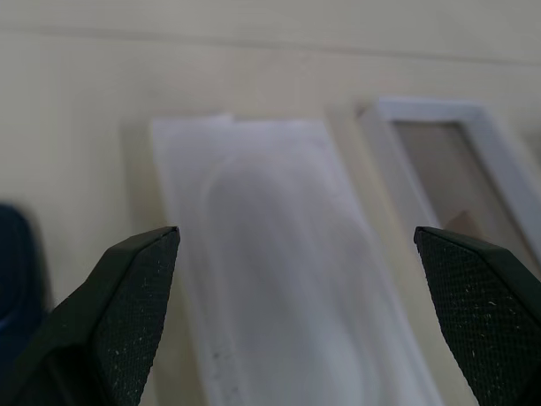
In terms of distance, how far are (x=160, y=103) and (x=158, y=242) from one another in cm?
11.2

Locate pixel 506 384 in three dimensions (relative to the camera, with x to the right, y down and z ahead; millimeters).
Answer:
(44, 34, 64)

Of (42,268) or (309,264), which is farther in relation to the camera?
(309,264)

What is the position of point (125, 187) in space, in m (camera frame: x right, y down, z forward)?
(-0.062, -0.007, 0.147)

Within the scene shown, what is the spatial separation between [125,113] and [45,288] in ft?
0.29

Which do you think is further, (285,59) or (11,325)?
(285,59)

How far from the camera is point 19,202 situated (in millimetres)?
130

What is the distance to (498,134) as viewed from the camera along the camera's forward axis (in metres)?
0.26

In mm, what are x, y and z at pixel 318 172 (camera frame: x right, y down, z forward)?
(26, -17, 190)

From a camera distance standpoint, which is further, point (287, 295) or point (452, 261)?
point (287, 295)

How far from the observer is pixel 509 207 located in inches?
9.12

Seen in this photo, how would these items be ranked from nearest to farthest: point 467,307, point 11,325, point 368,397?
point 467,307, point 11,325, point 368,397

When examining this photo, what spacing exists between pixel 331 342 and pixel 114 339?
0.11 metres

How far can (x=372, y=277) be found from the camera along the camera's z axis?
16.7 centimetres

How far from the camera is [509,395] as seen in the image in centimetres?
6.3

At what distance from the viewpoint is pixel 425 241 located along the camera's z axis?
0.316 ft

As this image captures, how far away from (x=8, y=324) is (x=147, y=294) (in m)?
0.07

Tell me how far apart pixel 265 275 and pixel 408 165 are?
0.12 meters

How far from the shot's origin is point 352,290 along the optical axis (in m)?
0.16

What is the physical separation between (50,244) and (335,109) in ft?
0.56

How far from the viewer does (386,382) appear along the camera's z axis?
0.478 ft

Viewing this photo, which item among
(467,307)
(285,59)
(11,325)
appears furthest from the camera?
(285,59)

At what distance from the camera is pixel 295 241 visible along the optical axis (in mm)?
163
